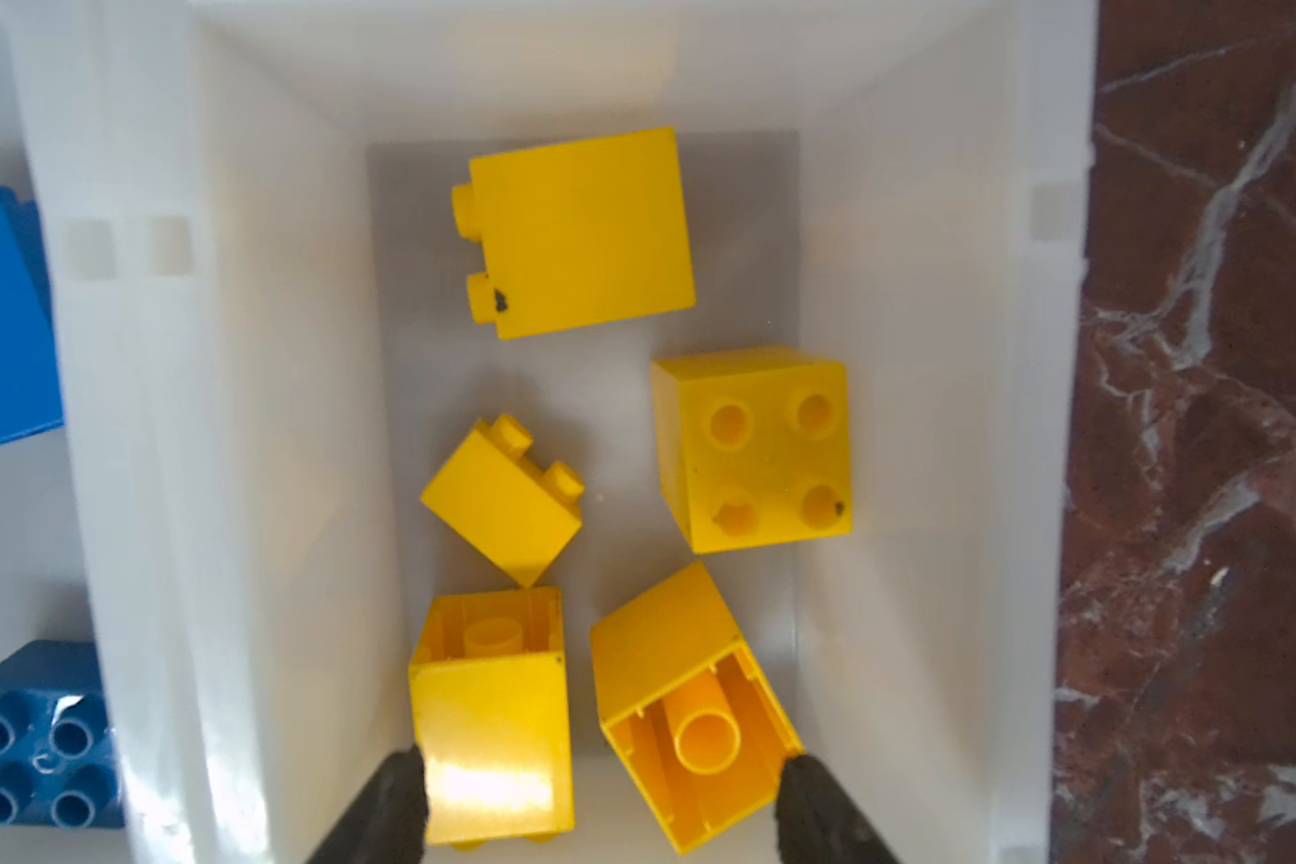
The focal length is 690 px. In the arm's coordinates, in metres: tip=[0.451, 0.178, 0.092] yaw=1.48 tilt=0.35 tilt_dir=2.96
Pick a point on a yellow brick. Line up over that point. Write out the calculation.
Yellow brick: pixel (505, 503)
Where the gripper would land: (575, 567)
Error right in the picture ≈ -0.016 m
Error up in the picture ≈ 0.021 m
Picture right, in the arm's axes = (cos(yaw), sin(yaw)) = (cos(1.48), sin(1.48)) = (0.091, 0.996)
Picture up, in the arm's axes = (-sin(yaw), cos(yaw)) = (-0.996, 0.091)
Move = error right × picture right + error up × picture up = -0.016 × (0.091, 0.996) + 0.021 × (-0.996, 0.091) = (-0.022, -0.014) m
Target = tip + move = (0.451, 0.178) + (-0.022, -0.014) = (0.429, 0.164) m
Distance to move = √((-0.022)² + (-0.014)²) = 0.026 m
Lined up already (within 0.02 m)? 0.026 ≥ 0.02, so no
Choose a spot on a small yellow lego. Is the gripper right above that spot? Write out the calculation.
Small yellow lego: pixel (695, 724)
Where the gripper would land: (575, 567)
Error right in the picture ≈ 0.024 m
Error up in the picture ≈ -0.017 m
Picture right, in the arm's axes = (cos(yaw), sin(yaw)) = (cos(1.48), sin(1.48)) = (0.091, 0.996)
Picture up, in the arm's axes = (-sin(yaw), cos(yaw)) = (-0.996, 0.091)
Move = error right × picture right + error up × picture up = 0.024 × (0.091, 0.996) + (-0.017) × (-0.996, 0.091) = (0.019, 0.022) m
Target = tip + move = (0.451, 0.178) + (0.019, 0.022) = (0.470, 0.200) m
Distance to move = √(0.019² + 0.022²) = 0.029 m
Lined up (within 0.02 m)? 0.029 ≥ 0.02, so no
